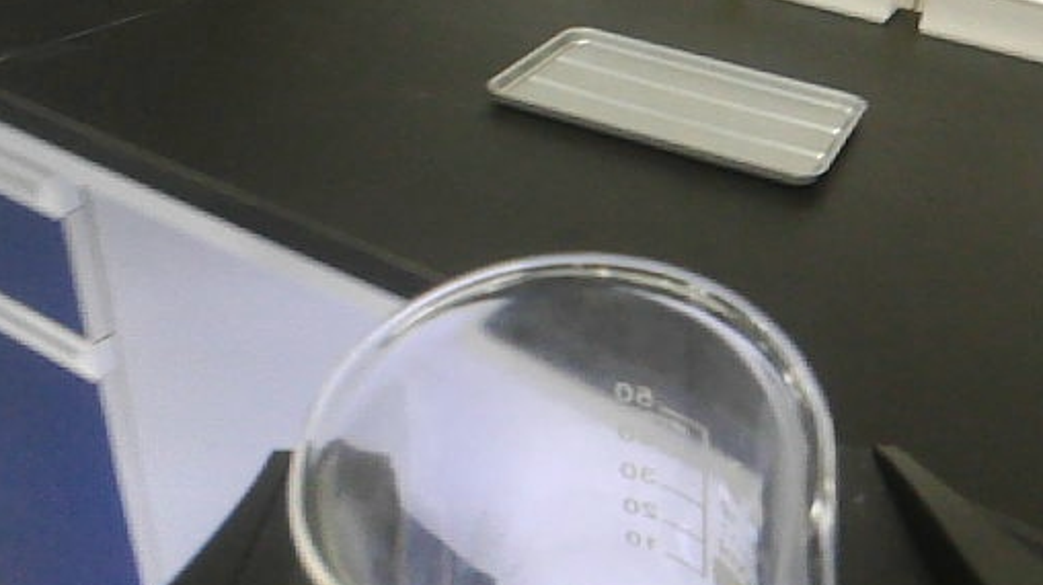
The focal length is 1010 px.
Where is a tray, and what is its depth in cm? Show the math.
Location: (729, 113)
Edges: (520, 61), (842, 144)
Size in pixels = sqrt((842 - 520)**2 + (144 - 61)**2) = 333 px
Real size ~ 23.9 cm
Depth = focal length * real size / size in pixels = 1010 * 23.9 / 333 = 72.5 cm
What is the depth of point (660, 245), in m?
0.568
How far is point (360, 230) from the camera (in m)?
0.557
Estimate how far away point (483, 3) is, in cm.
87.2
